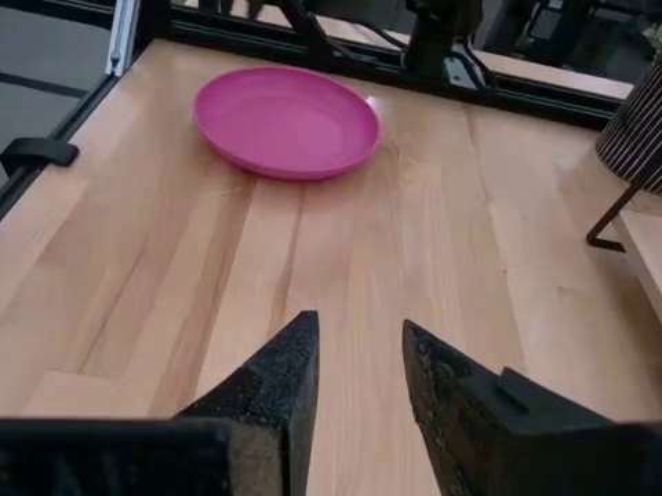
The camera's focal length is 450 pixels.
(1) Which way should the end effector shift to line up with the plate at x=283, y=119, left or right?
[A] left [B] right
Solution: [A]
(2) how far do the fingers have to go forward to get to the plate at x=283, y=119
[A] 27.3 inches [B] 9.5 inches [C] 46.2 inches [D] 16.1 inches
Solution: [D]
